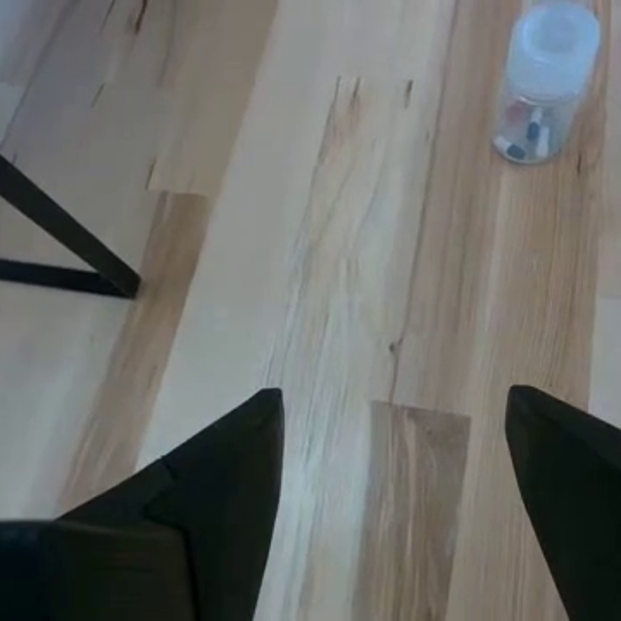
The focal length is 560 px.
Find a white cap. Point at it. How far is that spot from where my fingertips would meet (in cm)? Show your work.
Where the fingertips would meet: pixel (395, 414), depth ≈ 11.0 cm
White cap: pixel (558, 35), depth ≈ 20.8 cm
Forward = object depth - fingertip depth = 20.8 - 11.0 = 9.8 cm
Right of the fingertips ≈ 7.0 cm
Down from the fingertips ≈ -12.5 cm
Distance = sqrt(forward^2 + right^2 + down^2) = sqrt(9.8^2 + 7.0^2 + (-12.5)^2) = 17.4 cm
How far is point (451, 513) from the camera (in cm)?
21.3
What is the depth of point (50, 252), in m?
0.276
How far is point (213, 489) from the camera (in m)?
0.067
